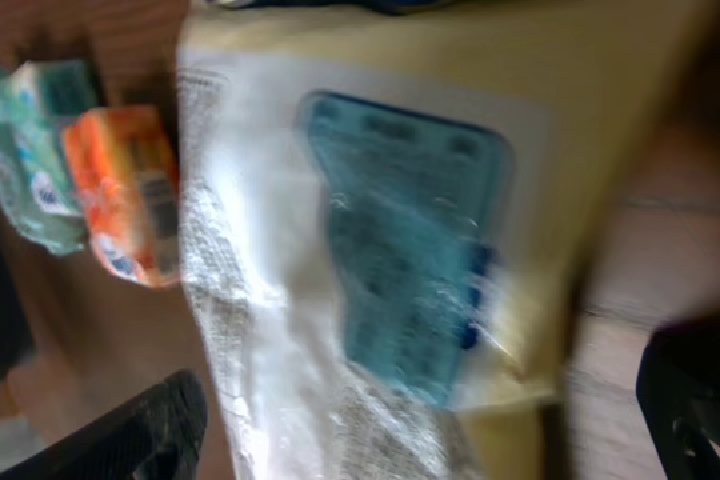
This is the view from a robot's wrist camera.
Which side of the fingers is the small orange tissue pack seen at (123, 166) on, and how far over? About 11.4 centimetres left.
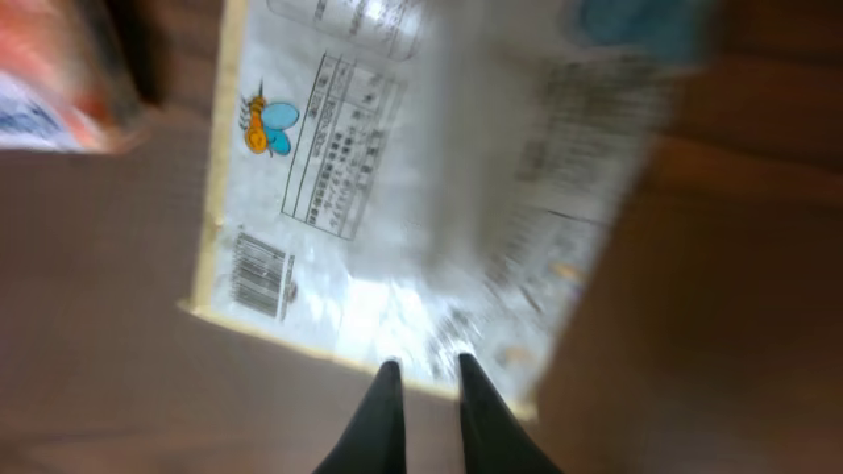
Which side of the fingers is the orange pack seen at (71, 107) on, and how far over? About 8.7 centimetres left.
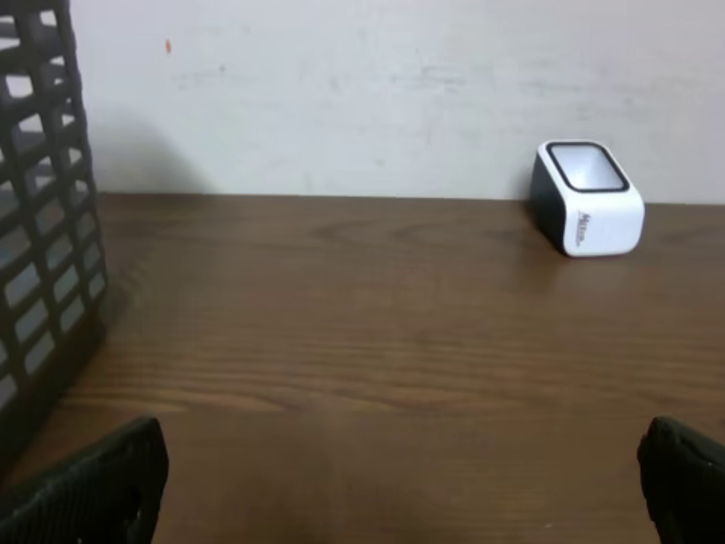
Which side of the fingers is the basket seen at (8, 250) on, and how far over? About 19.2 centimetres left.
